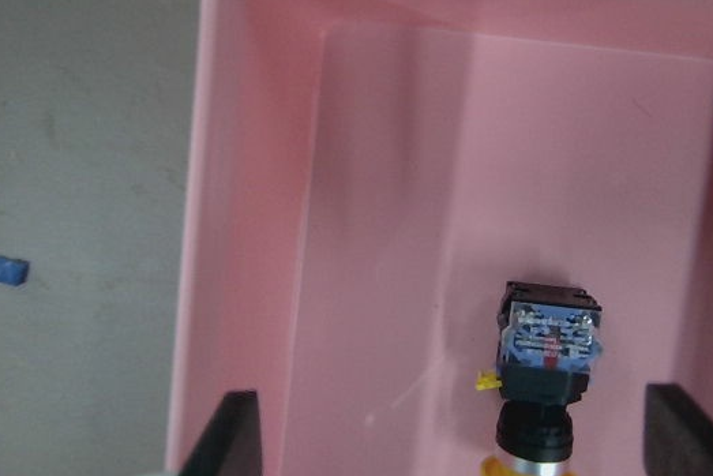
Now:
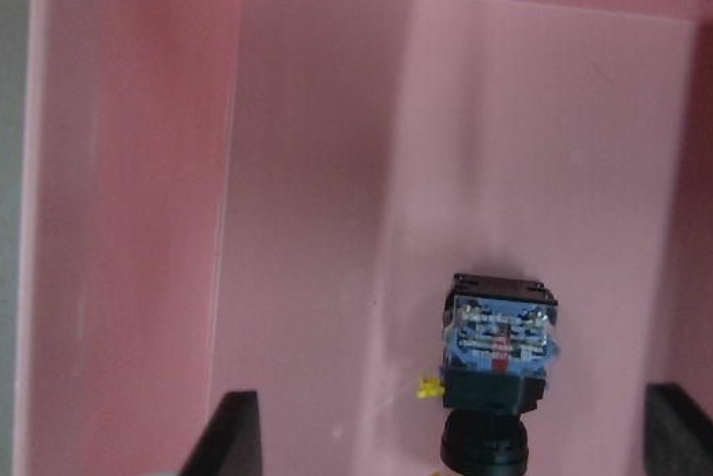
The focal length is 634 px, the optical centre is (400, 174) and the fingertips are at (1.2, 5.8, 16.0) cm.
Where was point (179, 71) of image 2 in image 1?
[280, 107]
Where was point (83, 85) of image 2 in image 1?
[225, 128]
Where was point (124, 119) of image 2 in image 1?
[246, 151]
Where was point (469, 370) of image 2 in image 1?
[524, 366]
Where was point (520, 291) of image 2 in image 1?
[567, 297]
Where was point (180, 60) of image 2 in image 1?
[281, 97]
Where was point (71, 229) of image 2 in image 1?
[213, 246]
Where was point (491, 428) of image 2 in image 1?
[542, 417]
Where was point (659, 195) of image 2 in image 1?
[689, 215]
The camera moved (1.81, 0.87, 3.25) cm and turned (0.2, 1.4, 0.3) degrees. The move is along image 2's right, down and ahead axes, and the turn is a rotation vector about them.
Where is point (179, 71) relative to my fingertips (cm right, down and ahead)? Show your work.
Same point in image 1: (280, 107)
Lens distortion: small
Without the rotation = (280, 107) rotated by (-0.2, -1.4, -0.3) degrees = (264, 110)
Parallax in x = 264 - 179 = 85 px
Pixels from centre = 264 - 400 = -136 px
Depth = (focal length * move right - pixels from centre * move ahead) / parallax = (634 * 1.81 - (-136) * 3.25) / 85 = (1147.54 - (-442)) / 85 = 1589.54 / 85 = 18.7 cm
Right of the camera = (x - centre x) * depth / focal length = (179 - 400) * 18.7 / 634 = -6.5 cm
Down from the camera = (y - centre y) * depth / focal length = (71 - 174) * 18.7 / 634 = -3.0 cm
From the fingertips = (right, down, depth) - fingertips = (-6.5, -3.0, 18.7) - (1.2, 5.8, 16.0) = (-7.7, -8.8, 2.7) cm
Would the fingertips close on that exact spot? no
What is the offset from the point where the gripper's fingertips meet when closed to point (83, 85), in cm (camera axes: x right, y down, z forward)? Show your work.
Same point in image 1: (225, 128)
Lens distortion: small
Without the rotation = (225, 128) rotated by (-0.2, -1.4, -0.3) degrees = (208, 131)
Parallax in x = 208 - 83 = 125 px
Pixels from centre = 208 - 400 = -192 px
Depth = (focal length * move right - pixels from centre * move ahead) / parallax = (634 * 1.81 - (-192) * 3.25) / 125 = (1147.54 - (-624)) / 125 = 1771.54 / 125 = 14.2 cm
Right of the camera = (x - centre x) * depth / focal length = (83 - 400) * 14.2 / 634 = -7.1 cm
Down from the camera = (y - centre y) * depth / focal length = (85 - 174) * 14.2 / 634 = -2.0 cm
From the fingertips = (right, down, depth) - fingertips = (-7.1, -2.0, 14.2) - (1.2, 5.8, 16.0) = (-8.3, -7.8, -1.8) cm
Would the fingertips close on that exact spot? no
